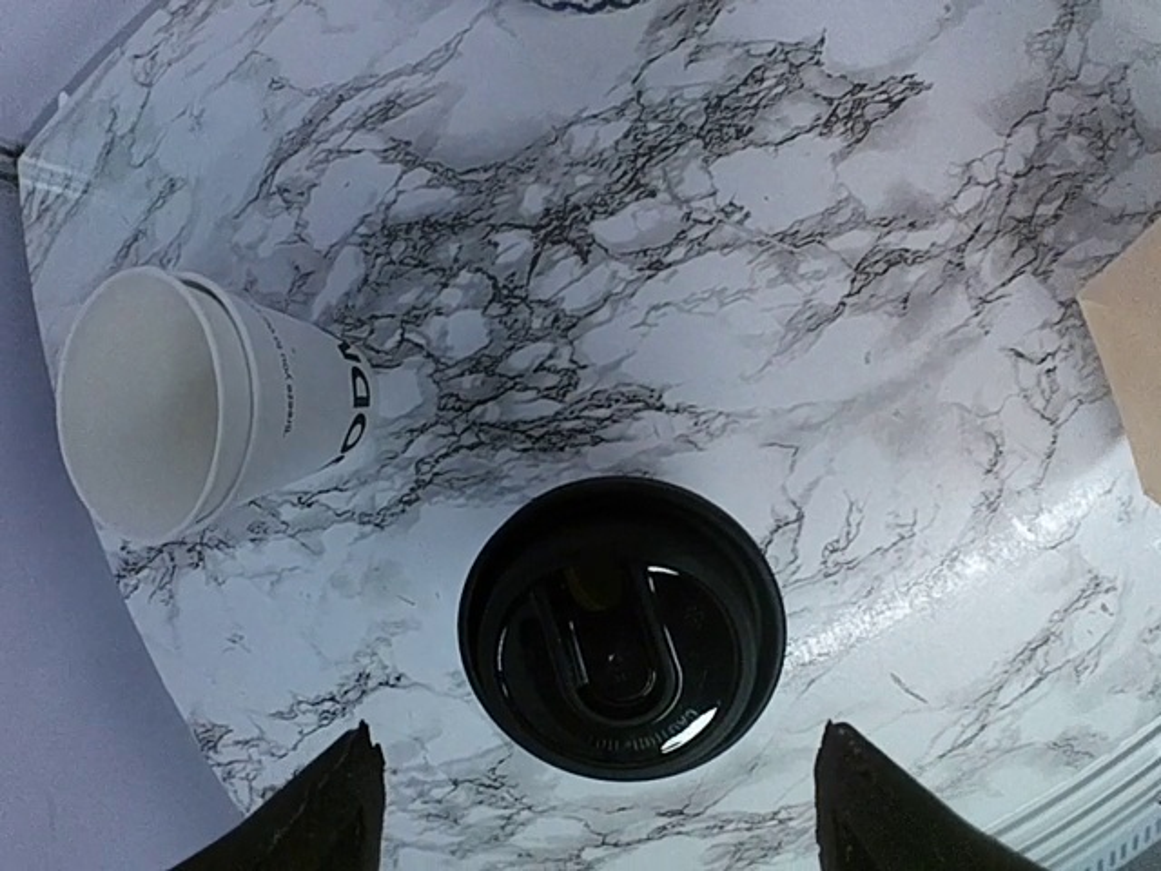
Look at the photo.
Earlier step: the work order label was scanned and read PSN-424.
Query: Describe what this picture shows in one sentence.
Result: A marble-patterned surface holds nested white paper cups lying on the left and a round black drink lid between two dark gripper fingers, with part of a tan object at the right edge.
Query: How much jaw opening does the black lid at 621,626 require?
Result: 8.7 centimetres
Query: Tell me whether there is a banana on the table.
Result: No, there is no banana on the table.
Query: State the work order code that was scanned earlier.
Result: The scanned work order code was PSN-424.
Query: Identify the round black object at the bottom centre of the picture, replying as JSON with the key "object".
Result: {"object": "black lid"}
